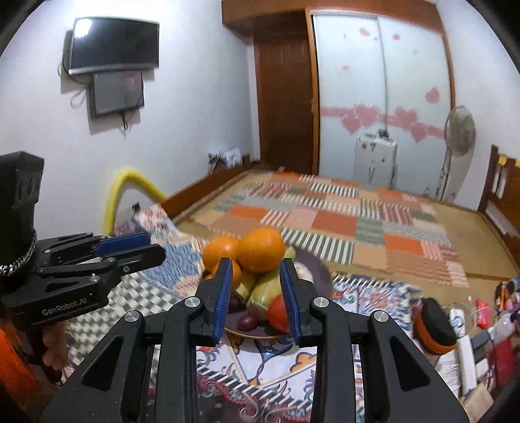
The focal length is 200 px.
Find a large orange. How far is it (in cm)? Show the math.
Pixel: (262, 247)
Endpoints: (238, 250), (285, 250)
Span in the image = 285 − 238 = 47 px
True span ≈ 5.9 cm
Depth = focal length × true span ÷ span in the image = 200 × 5.9 ÷ 47 = 25.1 cm
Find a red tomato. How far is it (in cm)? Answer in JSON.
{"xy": [277, 315], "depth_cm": 19.2}
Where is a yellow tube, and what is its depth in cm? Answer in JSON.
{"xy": [127, 175], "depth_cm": 115.2}
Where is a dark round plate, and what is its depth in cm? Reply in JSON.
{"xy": [320, 273], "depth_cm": 28.2}
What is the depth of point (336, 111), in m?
1.692
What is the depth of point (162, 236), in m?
0.450
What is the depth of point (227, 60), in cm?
187.4
